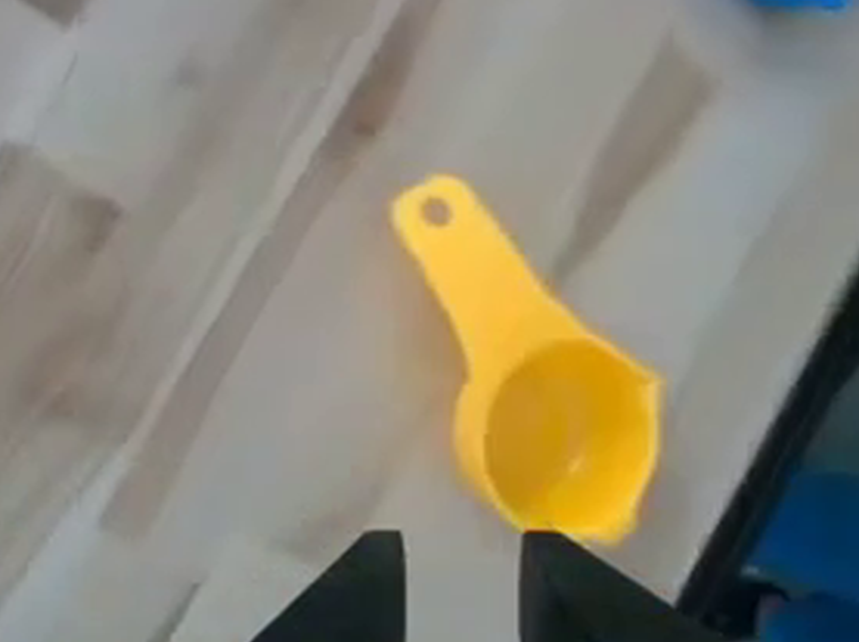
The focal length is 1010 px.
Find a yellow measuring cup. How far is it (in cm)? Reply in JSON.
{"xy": [556, 398], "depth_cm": 38.2}
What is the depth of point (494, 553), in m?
0.395
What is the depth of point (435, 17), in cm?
36.3
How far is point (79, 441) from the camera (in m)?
0.340
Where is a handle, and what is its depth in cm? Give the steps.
Location: (503, 314)
Endpoints: (435, 178), (526, 351)
Apparent span = √((526 - 435)² + (351 - 178)²) = 195 px
Real span ≈ 6.7 cm
Depth = focal length · real span / apparent span = 1010 · 6.7 / 195 = 34.7 cm
